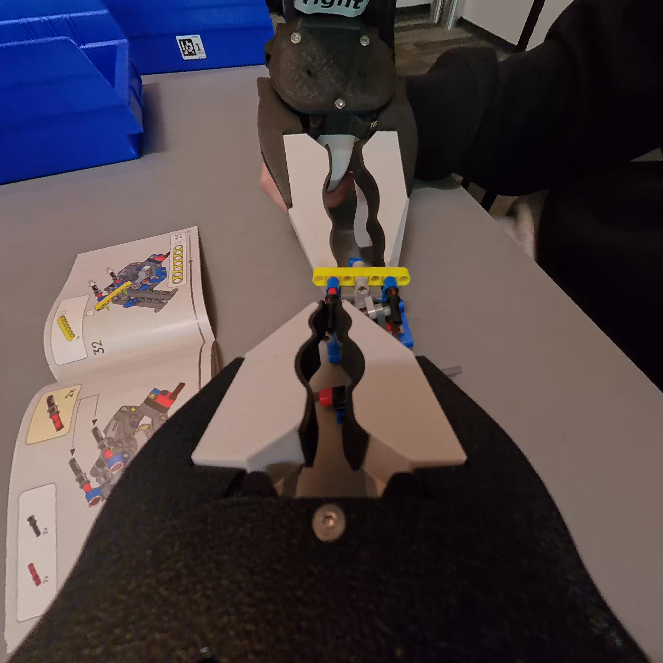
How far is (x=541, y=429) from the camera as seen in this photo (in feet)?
0.56

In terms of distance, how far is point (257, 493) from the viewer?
0.188 ft

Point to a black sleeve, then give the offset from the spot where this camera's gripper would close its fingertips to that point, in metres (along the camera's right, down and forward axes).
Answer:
(538, 125), offset (0.185, -0.170, 0.096)

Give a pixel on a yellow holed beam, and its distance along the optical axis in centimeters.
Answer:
(366, 272), 16.0 centimeters

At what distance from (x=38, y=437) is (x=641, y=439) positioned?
344 millimetres

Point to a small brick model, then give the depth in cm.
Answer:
(385, 312), 14.9 cm

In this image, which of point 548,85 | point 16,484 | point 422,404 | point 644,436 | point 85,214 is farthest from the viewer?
point 85,214

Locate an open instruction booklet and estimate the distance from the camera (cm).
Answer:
(136, 305), 20.0 cm

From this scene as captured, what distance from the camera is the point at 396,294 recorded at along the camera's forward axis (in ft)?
0.49

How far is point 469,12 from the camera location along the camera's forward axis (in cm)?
266.1

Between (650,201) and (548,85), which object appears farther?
(548,85)

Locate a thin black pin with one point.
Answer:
(329, 305)

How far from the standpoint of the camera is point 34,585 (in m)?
0.13

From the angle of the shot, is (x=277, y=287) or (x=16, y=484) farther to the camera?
(x=277, y=287)

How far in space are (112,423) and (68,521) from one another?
47 mm

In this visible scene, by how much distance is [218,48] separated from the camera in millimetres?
502

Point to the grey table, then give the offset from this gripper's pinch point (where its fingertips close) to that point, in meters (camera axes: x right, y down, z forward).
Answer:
[215, 161], offset (-0.133, -0.180, 0.166)

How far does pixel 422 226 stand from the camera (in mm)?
261

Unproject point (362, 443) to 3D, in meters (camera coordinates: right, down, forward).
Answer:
(0.008, 0.028, 0.070)

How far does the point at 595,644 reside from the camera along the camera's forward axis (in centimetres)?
3.9

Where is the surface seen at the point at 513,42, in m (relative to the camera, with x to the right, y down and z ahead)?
(1.515, -2.402, 2.313)

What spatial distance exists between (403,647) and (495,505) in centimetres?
3.1

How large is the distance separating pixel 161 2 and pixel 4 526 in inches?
27.29
